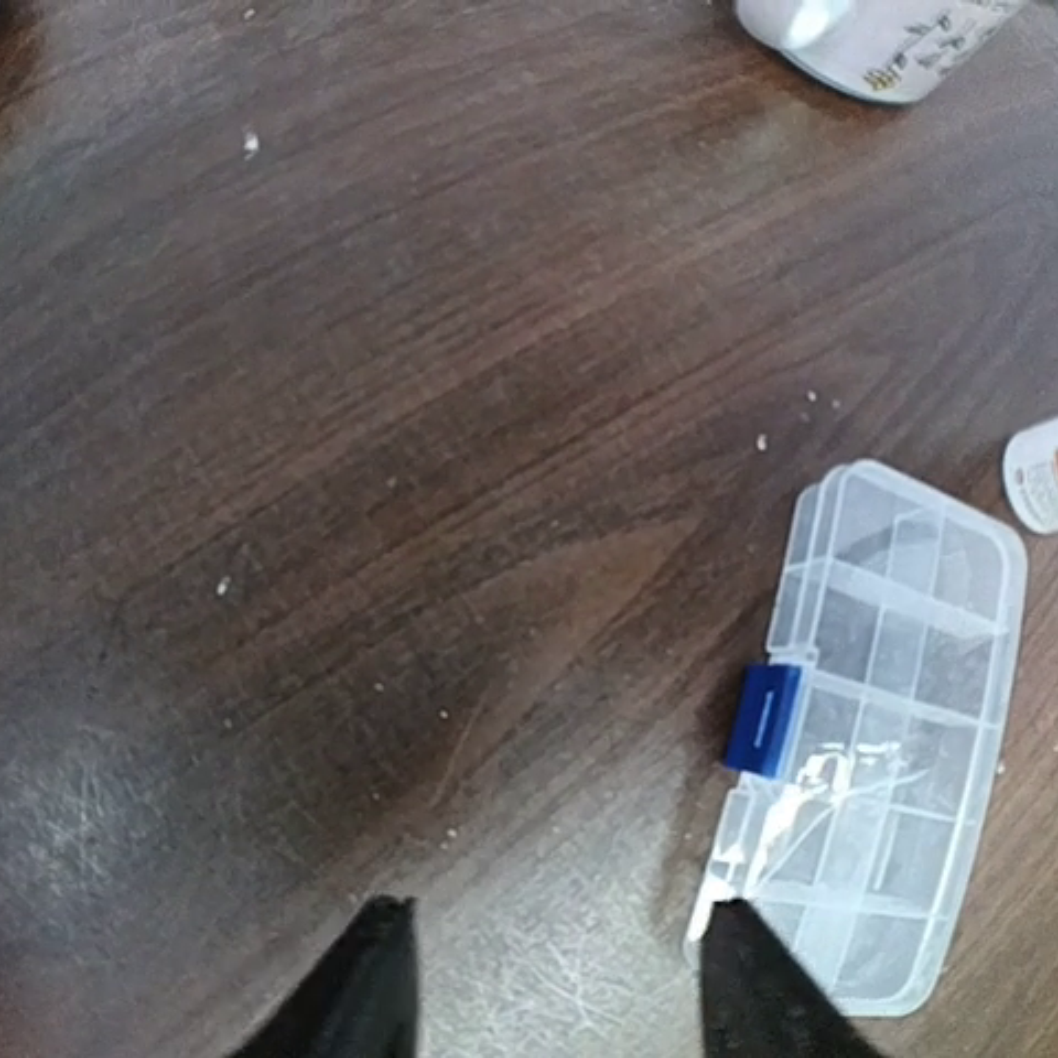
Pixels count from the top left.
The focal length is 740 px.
How long is the blue latch at [763, 719], in inches? Format: JSON
Answer:
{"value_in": 1.0}
So how far away from us is the blue latch at [763, 719] in this picture, in inches? Format: JSON
Answer:
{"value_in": 6.0}
